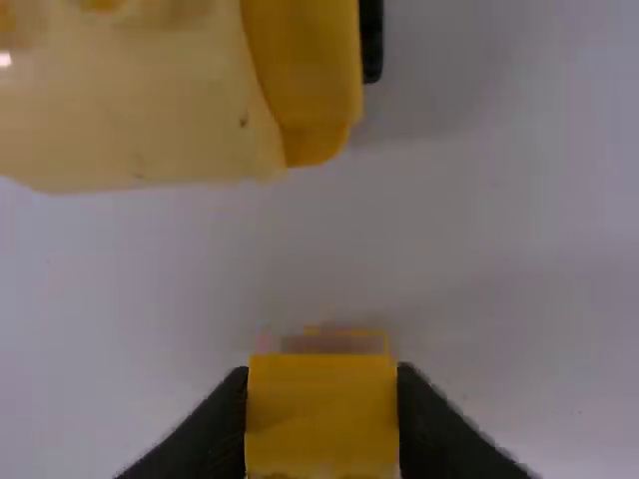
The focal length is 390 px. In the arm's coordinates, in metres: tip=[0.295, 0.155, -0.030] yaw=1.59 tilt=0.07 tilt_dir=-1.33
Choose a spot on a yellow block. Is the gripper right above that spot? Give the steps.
Yellow block: pixel (321, 428)
Going straight down, the gripper lands at: (323, 387)
Offset right in the picture ≈ 0.001 m
Offset up in the picture ≈ 0.005 m (as if seen from straight overhead; perspective puts the point's pixel below the landing spot)
Picture right, in the arm's axes = (cos(yaw), sin(yaw)) = (cos(1.59), sin(1.59)) = (-0.019, 1.000)
Picture up, in the arm's axes = (-sin(yaw), cos(yaw)) = (-1.000, -0.019)
Move = offset right × picture right + offset up × picture up = 0.001 × (-0.019, 1.000) + 0.005 × (-1.000, -0.019) = (-0.005, 0.001) m
Target = tip + move = (0.295, 0.155) + (-0.005, 0.001) = (0.290, 0.156) m
Distance to move = √((-0.005)² + 0.001²) = 0.005 m
Lined up (within 0.02 m)? 0.005 < 0.02, so yes
